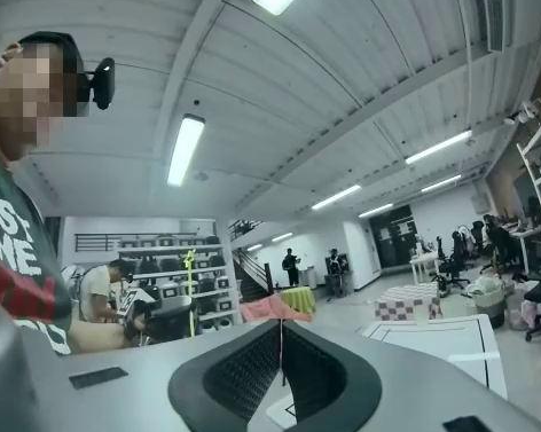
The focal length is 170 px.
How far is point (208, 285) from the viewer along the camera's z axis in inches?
115.03

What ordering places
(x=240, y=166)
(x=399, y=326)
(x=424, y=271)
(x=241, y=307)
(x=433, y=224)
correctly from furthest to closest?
(x=433, y=224), (x=424, y=271), (x=240, y=166), (x=241, y=307), (x=399, y=326)

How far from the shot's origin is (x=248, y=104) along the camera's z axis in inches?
68.18

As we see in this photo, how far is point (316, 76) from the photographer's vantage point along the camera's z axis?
4.781 ft

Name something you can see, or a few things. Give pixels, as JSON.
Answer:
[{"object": "white table", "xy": [438, 335]}]

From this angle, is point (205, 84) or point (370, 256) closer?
point (205, 84)

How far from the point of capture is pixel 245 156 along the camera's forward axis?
2.59 m

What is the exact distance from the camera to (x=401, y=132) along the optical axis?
2.25 m

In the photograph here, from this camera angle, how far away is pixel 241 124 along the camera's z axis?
6.495 feet

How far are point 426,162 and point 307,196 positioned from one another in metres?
3.11

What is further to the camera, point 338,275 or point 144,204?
point 338,275

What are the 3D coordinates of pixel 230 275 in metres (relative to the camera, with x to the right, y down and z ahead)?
(-0.845, 1.238, 3.473)

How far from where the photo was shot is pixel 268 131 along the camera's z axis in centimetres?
215.7

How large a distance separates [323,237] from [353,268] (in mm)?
1406

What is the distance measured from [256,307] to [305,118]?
2.49 m

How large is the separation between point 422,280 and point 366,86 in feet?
16.18

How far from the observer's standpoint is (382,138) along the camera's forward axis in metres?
2.41

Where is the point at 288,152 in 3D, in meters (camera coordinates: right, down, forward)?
(0.267, -0.994, 2.648)
